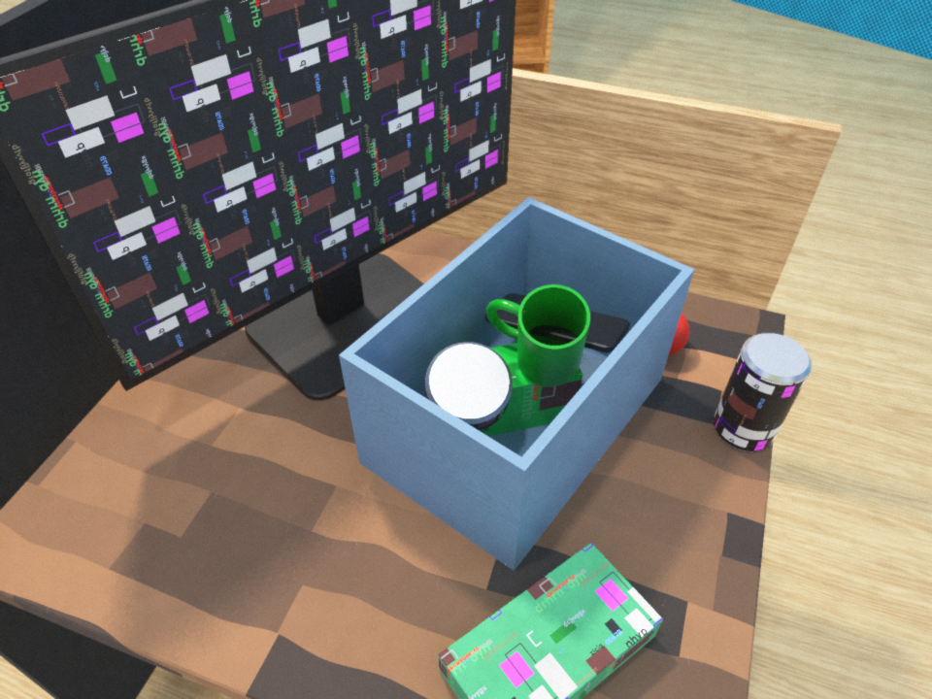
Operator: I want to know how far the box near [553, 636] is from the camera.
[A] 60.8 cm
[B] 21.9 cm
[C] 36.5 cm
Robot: [A] 60.8 cm
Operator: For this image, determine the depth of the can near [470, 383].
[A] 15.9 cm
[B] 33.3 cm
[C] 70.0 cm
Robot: [C] 70.0 cm
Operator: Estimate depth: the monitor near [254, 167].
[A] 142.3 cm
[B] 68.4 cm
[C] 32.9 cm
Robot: [B] 68.4 cm
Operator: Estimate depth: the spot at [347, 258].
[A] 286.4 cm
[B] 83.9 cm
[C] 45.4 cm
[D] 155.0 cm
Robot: [B] 83.9 cm
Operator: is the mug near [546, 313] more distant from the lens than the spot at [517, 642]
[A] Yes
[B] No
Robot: [A] Yes
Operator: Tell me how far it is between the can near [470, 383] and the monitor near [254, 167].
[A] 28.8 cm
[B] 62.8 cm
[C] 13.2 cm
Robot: [A] 28.8 cm
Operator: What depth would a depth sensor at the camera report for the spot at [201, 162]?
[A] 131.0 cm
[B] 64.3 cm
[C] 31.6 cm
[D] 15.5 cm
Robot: [B] 64.3 cm
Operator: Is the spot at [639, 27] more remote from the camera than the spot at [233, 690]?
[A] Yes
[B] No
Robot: [A] Yes
